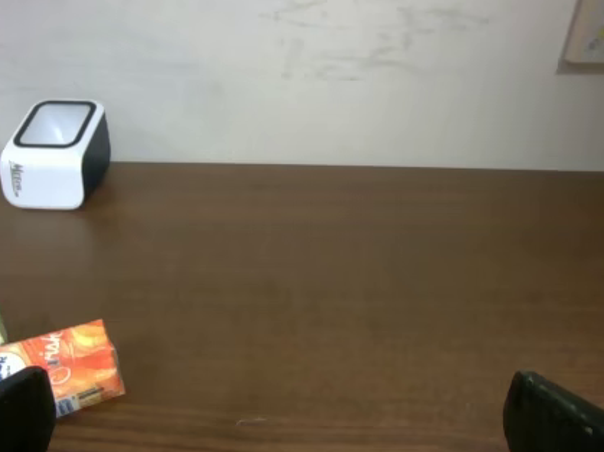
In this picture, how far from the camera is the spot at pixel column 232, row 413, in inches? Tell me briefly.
Looking through the camera, the spot at pixel column 232, row 413 is about 11.3 inches away.
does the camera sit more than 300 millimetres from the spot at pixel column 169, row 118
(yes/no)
yes
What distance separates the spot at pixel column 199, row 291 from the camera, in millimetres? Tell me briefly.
Measured from the camera, the spot at pixel column 199, row 291 is 387 millimetres away.
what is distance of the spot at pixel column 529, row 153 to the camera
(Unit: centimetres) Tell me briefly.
The spot at pixel column 529, row 153 sits 63.8 centimetres from the camera.
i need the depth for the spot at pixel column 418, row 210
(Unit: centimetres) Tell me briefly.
The spot at pixel column 418, row 210 appears at a camera distance of 53.1 centimetres.
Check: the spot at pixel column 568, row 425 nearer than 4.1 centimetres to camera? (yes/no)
no
